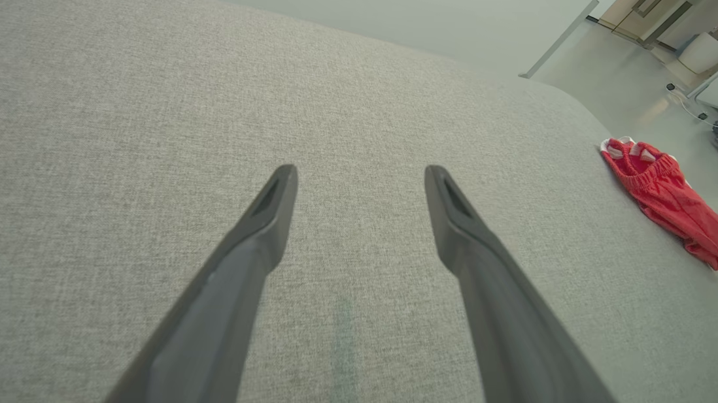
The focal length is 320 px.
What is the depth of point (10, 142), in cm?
15.0
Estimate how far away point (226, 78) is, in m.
0.23
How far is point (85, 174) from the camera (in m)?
0.15
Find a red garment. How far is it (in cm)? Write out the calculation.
Pixel: (670, 200)
Opposite edges: (648, 218), (689, 185)
Apparent span = √((689 − 648)² + (218 − 185)²) = 53 px
True span ≈ 5.8 cm
Depth = focal length × true span / apparent span = 320 × 5.8 / 53 = 35.0 cm
